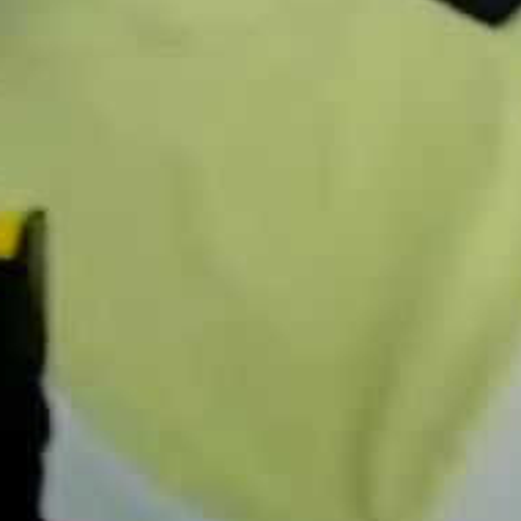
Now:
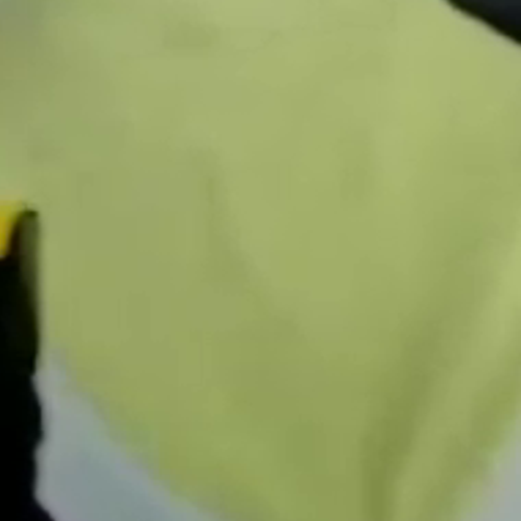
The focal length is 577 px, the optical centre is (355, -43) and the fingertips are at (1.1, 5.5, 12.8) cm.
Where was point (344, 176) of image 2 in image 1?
[308, 162]
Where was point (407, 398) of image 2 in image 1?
[378, 384]
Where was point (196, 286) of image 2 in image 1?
[172, 282]
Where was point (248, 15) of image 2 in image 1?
[211, 5]
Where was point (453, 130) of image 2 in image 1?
[415, 111]
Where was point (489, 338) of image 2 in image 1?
[453, 323]
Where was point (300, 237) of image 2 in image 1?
[268, 227]
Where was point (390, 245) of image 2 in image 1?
[355, 231]
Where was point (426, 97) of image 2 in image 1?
[387, 79]
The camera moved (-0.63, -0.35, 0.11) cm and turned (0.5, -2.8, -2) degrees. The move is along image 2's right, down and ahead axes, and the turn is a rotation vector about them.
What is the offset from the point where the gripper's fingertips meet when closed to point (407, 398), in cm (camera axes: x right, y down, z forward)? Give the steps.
In image 1: (378, 384)
Lens distortion: too large to triangulate
Depth ≈ 12.4 cm
Right of the camera ≈ 1.4 cm
Down from the camera ≈ 12.1 cm
From the fingertips = (right, down, depth) - fingertips = (1.4, 12.1, 12.4) - (1.1, 5.5, 12.8) = (0.3, 6.6, -0.4) cm
Between the fingers? no
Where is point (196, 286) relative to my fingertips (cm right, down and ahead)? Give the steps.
In image 1: (172, 282)
Lens distortion: too large to triangulate
Depth ≈ 16.2 cm
Right of the camera ≈ -5.2 cm
Down from the camera ≈ 10.8 cm
From the fingertips = (right, down, depth) - fingertips = (-5.2, 10.8, 16.2) - (1.1, 5.5, 12.8) = (-6.3, 5.3, 3.4) cm
Between the fingers? no
